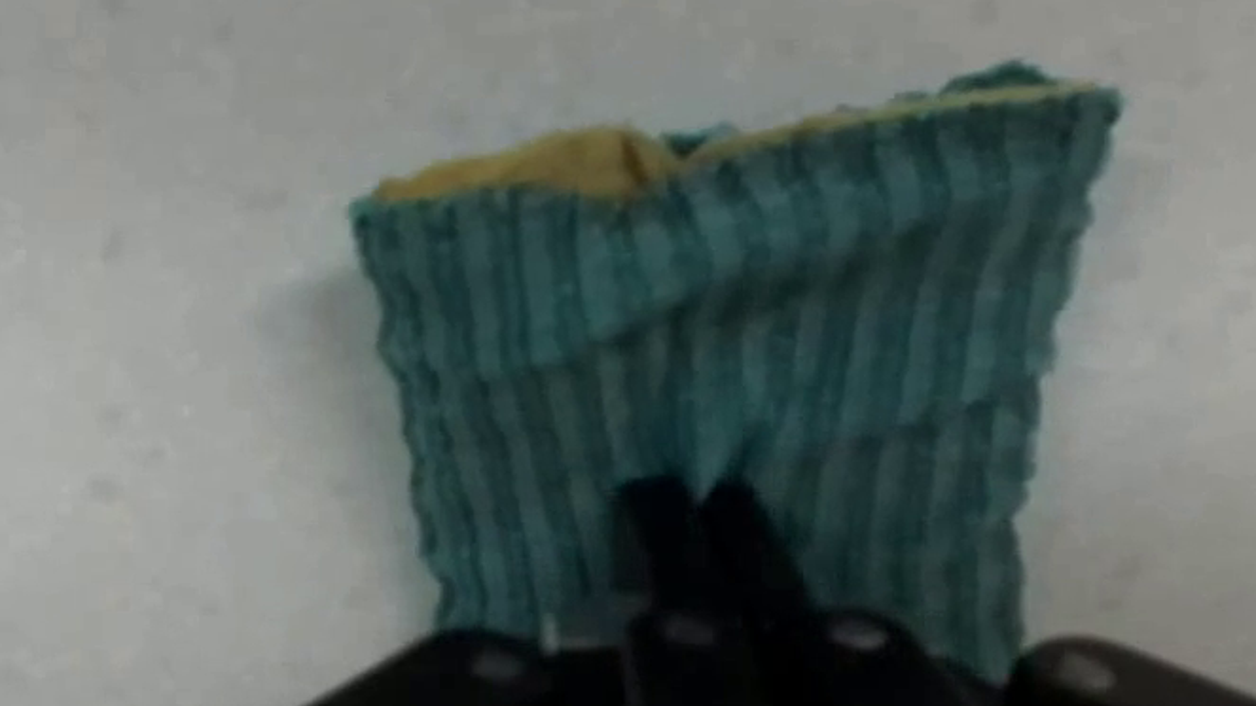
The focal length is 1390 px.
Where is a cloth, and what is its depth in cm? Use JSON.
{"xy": [713, 305], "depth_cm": 15.4}
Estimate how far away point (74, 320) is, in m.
0.179
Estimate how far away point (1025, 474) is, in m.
0.166
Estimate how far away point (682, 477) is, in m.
0.162
